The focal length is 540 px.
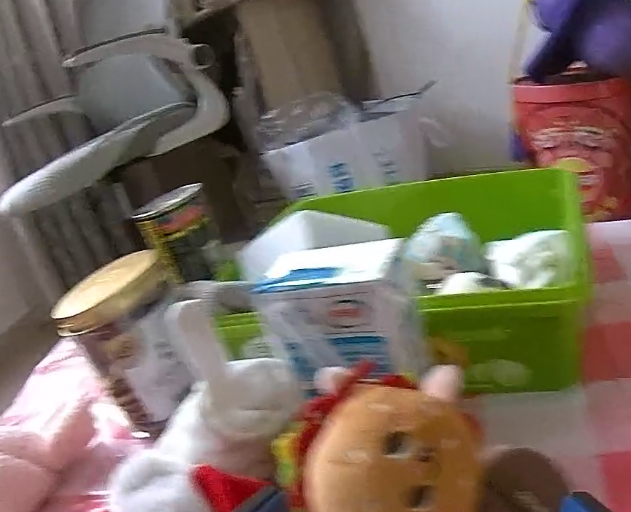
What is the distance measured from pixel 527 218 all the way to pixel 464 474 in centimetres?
30.0

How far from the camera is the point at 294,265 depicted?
0.263 m

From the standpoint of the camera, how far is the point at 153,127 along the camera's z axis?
1.176 metres

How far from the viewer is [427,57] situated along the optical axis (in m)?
1.337

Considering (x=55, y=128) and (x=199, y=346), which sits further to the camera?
(x=55, y=128)

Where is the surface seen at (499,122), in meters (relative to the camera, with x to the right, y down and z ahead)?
(0.442, -0.352, 1.295)

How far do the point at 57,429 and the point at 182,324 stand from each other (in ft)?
0.687

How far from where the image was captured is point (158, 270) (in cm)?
36.1

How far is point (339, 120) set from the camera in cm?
122.1

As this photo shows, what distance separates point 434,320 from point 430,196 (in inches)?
8.10

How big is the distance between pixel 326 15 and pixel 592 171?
90.8cm

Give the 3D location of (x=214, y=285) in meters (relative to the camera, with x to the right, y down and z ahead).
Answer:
(-0.063, 0.017, 0.336)

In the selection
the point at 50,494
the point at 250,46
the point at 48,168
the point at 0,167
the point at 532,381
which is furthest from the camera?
the point at 0,167

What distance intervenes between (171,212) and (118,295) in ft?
0.302

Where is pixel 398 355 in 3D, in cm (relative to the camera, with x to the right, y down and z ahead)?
(3.7, 4.4, 23.9)

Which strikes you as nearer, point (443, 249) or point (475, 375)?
point (475, 375)

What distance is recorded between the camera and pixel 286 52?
1.381m

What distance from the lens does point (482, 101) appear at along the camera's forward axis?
1.298 metres

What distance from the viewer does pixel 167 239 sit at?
408 millimetres

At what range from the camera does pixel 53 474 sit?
348mm

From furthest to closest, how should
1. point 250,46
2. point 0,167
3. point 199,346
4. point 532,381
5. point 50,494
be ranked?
point 0,167
point 250,46
point 50,494
point 532,381
point 199,346

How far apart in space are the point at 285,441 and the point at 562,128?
955 mm

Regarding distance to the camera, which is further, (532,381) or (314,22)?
(314,22)
